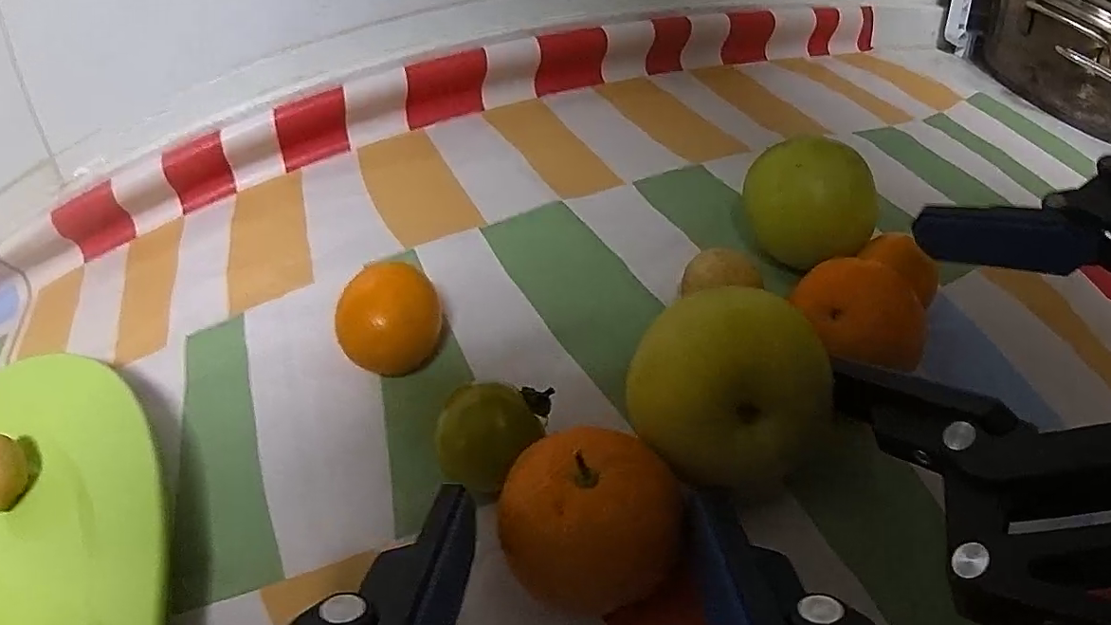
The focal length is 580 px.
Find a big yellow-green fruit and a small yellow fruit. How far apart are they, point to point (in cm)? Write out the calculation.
Big yellow-green fruit: pixel (810, 193), depth ≈ 17.8 cm
Small yellow fruit: pixel (716, 266), depth ≈ 17.3 cm
Difference across the image ≈ 4.4 cm
Depth difference = 17.8 − 17.3 = 0.5 cm
Straight-line distance = √(difference across the image² + depth difference²) = √(4.4² + 0.5²) = 4.4 cm
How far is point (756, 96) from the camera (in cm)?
32.0
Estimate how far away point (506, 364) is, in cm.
17.7
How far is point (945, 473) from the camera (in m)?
0.100
